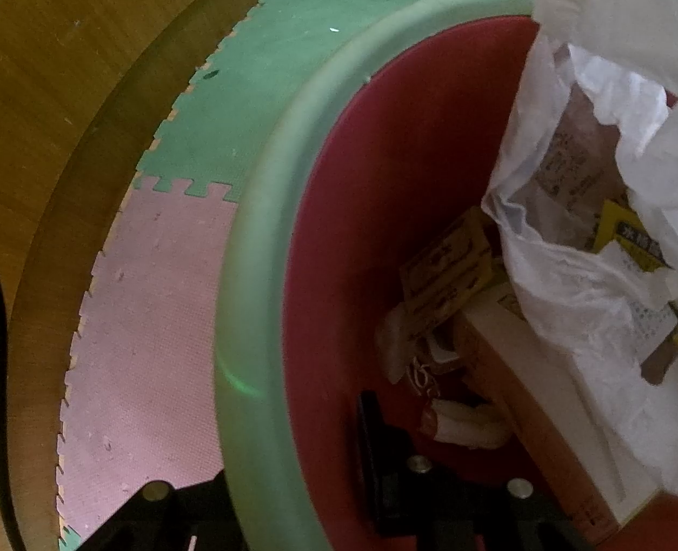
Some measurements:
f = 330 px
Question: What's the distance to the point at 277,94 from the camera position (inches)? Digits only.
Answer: 16.0

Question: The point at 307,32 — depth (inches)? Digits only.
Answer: 17.4

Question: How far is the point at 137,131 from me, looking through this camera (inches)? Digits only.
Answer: 14.6

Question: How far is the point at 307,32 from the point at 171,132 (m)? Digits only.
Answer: 0.272

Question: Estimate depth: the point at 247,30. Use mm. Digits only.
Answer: 461

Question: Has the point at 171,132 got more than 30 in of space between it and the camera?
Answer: No

